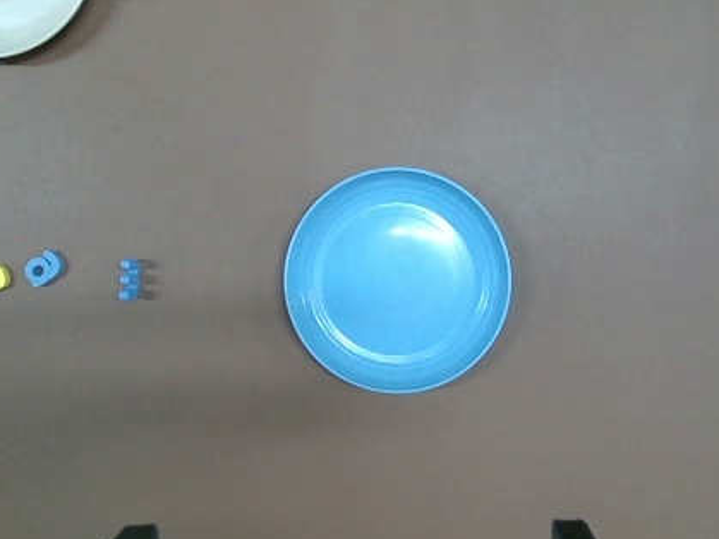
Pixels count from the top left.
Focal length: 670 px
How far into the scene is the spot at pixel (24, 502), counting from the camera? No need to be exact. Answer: about 64 cm
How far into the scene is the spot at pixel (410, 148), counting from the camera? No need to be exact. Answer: about 59 cm
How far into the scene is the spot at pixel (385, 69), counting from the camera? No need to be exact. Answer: about 59 cm
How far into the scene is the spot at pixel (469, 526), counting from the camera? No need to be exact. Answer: about 61 cm
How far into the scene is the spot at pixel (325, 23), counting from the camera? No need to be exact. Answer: about 59 cm
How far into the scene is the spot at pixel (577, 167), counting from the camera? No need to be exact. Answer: about 58 cm
